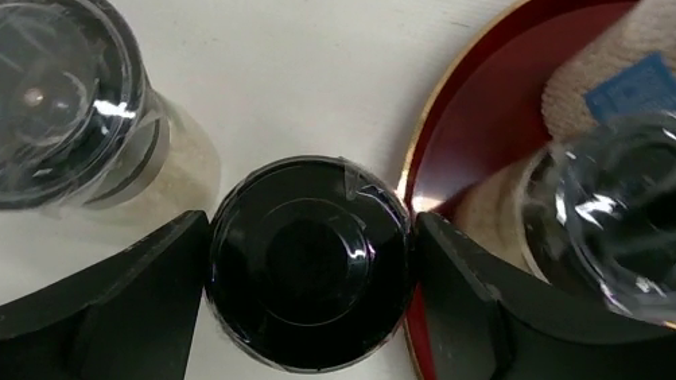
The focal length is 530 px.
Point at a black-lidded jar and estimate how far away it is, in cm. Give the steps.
Position in the image: (313, 276)
Endpoints: (301, 372), (324, 158)
Apparent span = sqrt((324 - 301)**2 + (372 - 158)**2) = 215 px
True span ~ 5.2 cm
Depth = focal length * true span / apparent span = 530 * 5.2 / 215 = 12.8 cm
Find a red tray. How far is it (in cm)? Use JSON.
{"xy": [480, 124], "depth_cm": 26.9}
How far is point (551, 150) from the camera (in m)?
0.167
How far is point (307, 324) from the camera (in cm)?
12.4
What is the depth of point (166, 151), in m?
0.180
